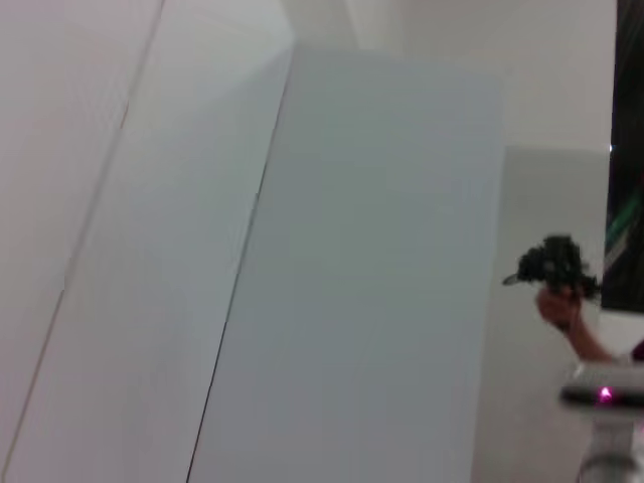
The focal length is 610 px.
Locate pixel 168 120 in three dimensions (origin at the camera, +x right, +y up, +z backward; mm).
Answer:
(-167, 141, -698)

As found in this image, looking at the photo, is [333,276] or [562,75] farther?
[562,75]

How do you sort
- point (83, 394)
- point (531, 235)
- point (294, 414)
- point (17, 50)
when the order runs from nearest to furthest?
point (17, 50) → point (83, 394) → point (294, 414) → point (531, 235)

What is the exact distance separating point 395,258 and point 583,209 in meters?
1.177

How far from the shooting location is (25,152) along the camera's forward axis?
0.492 meters

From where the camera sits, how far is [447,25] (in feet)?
7.288

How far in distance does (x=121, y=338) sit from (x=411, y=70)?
66.9 cm

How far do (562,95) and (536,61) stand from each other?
156 millimetres

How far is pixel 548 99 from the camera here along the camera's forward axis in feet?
6.683

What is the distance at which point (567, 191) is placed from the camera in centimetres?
191.9

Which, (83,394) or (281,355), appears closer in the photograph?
(83,394)

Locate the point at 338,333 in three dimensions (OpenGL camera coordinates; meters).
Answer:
(0.035, -0.135, -0.921)

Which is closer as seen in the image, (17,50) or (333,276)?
(17,50)

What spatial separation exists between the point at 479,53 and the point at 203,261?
165.6 centimetres

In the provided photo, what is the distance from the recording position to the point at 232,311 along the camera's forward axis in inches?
36.93

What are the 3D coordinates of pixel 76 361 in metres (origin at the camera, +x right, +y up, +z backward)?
(-0.228, -0.113, -0.592)

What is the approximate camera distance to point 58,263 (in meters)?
0.547

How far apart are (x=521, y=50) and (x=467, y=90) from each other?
1246 mm

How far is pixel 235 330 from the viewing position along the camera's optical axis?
931 mm

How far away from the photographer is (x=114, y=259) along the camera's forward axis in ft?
2.063

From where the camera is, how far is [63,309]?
0.561m

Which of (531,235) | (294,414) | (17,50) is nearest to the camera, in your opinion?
(17,50)

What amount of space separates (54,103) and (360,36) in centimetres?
121.3
